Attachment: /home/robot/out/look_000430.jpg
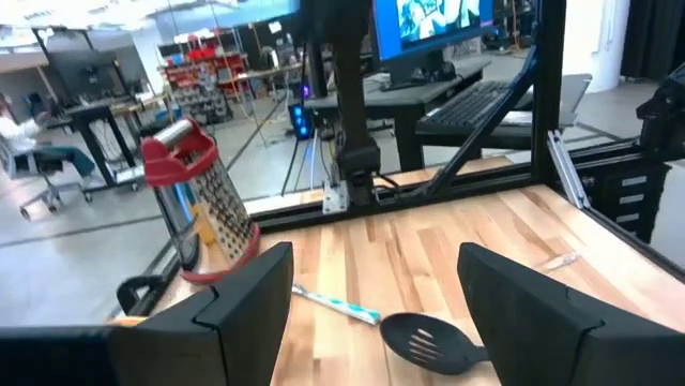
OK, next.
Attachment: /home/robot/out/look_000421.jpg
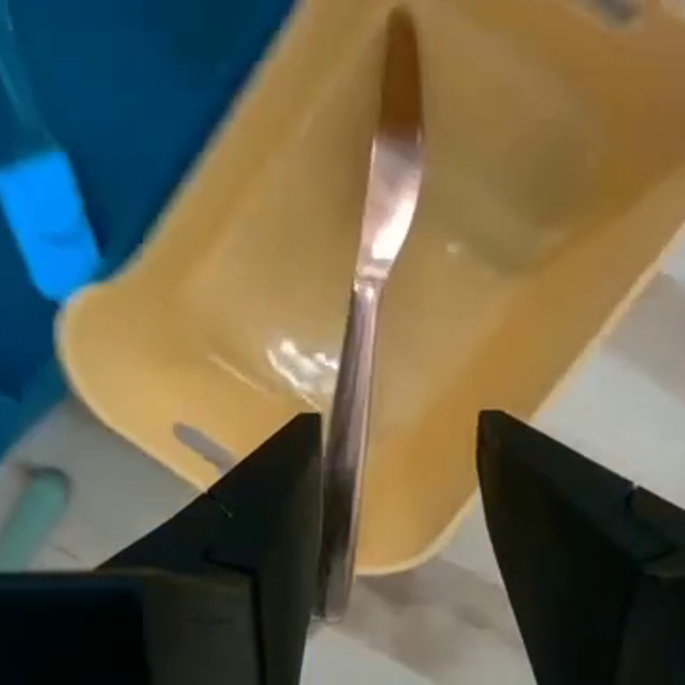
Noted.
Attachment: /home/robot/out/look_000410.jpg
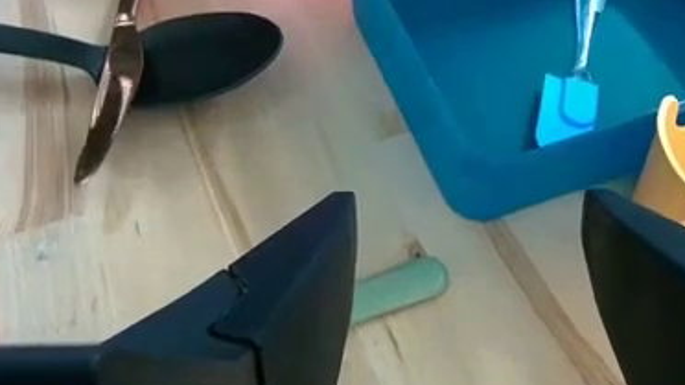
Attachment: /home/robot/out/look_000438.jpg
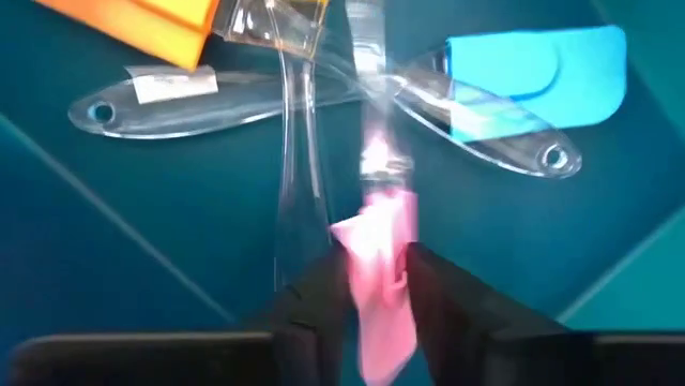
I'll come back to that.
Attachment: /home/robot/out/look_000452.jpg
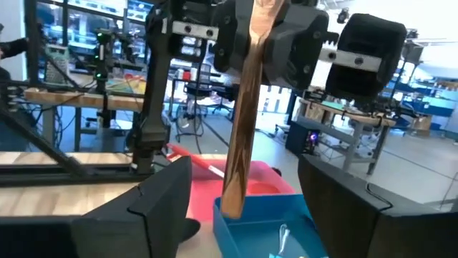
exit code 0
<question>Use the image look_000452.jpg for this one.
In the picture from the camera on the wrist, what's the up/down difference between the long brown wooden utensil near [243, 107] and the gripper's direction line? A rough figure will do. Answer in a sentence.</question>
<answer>Offset is 2 cm up.</answer>
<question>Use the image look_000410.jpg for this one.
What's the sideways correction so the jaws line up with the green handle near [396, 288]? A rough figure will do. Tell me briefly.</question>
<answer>For the green handle near [396, 288]: 2 cm to the left.</answer>
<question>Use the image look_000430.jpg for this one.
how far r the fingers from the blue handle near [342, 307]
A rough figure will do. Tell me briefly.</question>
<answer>Something like 39 cm.</answer>
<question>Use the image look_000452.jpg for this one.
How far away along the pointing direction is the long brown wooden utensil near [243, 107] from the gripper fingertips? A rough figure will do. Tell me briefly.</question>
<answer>Around 4 cm forward.</answer>
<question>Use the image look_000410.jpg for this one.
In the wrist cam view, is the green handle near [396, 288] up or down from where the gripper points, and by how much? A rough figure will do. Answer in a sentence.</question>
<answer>I'd say 11 cm down.</answer>
